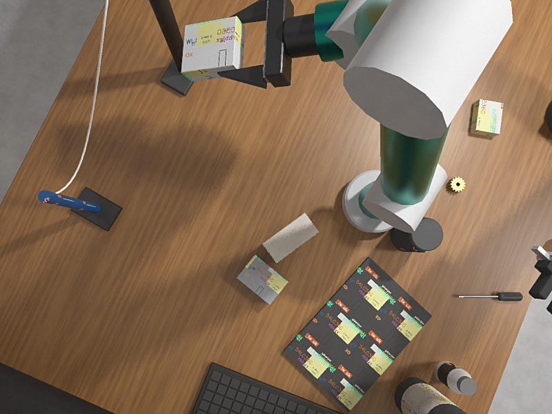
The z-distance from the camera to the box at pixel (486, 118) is 91.4 centimetres.
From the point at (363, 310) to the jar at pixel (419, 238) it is 18.9 centimetres.
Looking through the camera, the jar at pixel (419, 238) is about 79.1 centimetres away.
